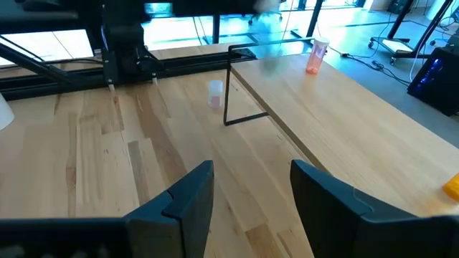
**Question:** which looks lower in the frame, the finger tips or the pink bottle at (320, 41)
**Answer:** In the frame, the finger tips appear lower than the pink bottle at (320, 41).

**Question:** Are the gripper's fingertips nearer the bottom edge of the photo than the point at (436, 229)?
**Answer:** No.

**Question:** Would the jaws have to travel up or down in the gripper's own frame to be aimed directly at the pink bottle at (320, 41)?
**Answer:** You'd move up.

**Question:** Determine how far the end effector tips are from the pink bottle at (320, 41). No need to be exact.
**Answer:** 35 centimetres away.

